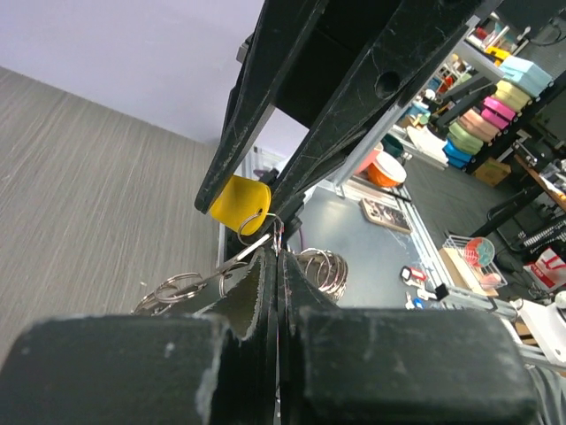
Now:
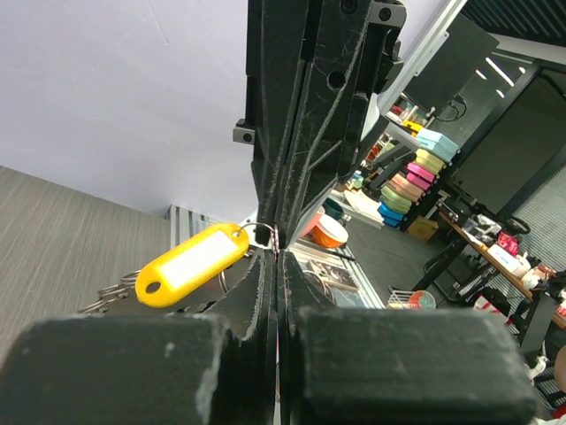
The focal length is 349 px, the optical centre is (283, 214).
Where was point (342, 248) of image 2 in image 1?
[399, 188]
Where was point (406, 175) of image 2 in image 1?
[481, 112]
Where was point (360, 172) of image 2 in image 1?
[427, 106]
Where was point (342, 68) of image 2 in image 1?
moved
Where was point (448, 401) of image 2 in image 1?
on the gripper
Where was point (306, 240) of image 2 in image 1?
[361, 177]
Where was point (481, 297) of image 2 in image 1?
[549, 249]
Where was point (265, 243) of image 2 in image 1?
moved
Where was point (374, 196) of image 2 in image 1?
[440, 133]
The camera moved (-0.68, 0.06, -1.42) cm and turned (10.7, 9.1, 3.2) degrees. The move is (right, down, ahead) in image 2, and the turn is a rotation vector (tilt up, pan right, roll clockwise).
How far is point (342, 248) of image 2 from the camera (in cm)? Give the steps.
In image 1: (399, 188)
Lens distortion: small
Corrected for the turn = (399, 188) rotated by (-10.7, -9.1, -3.2) degrees = (340, 249)
Disparity in x = 340 - 342 = -2 px, too small to triangulate
Depth by eye ~ 109.2 cm
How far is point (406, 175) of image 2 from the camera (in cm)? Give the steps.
In image 1: (481, 112)
Lens distortion: small
Corrected for the turn = (481, 112) rotated by (-10.7, -9.1, -3.2) degrees = (404, 176)
Disparity in x = 404 - 406 = -2 px, too small to triangulate
Depth by eye ~ 464.7 cm
